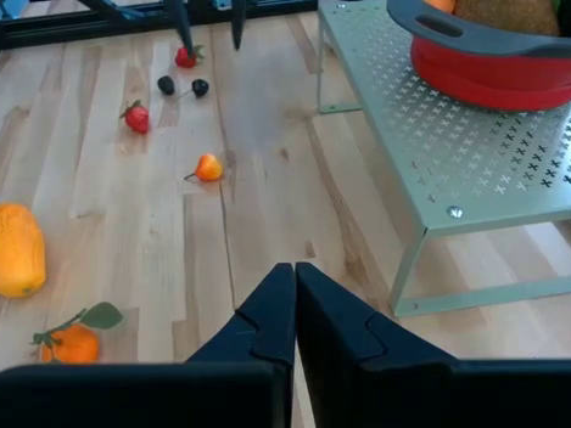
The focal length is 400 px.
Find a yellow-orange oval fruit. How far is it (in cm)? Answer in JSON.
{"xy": [12, 262], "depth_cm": 36.4}
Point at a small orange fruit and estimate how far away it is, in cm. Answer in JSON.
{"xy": [77, 345], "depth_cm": 32.4}
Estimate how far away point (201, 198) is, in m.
0.45
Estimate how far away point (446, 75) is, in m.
0.30
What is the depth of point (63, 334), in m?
0.33
